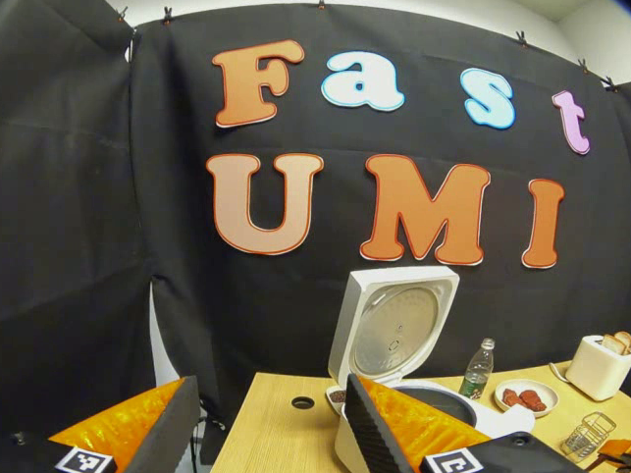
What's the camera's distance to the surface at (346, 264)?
Roughly 85.9 centimetres.

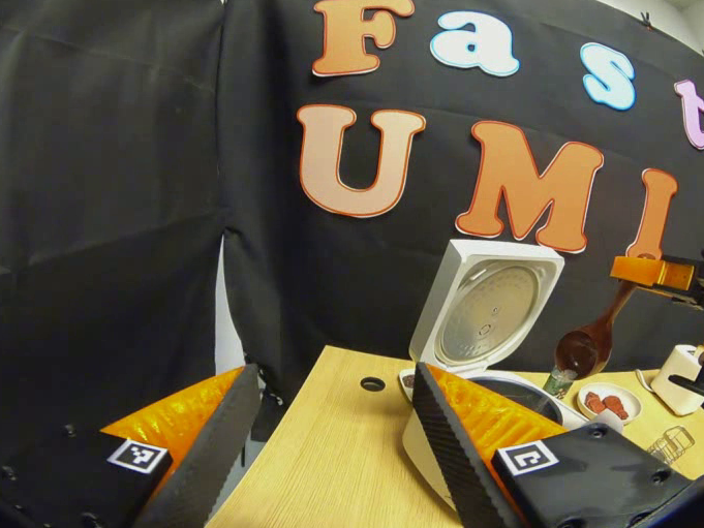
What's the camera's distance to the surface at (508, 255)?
Roughly 40.7 centimetres.

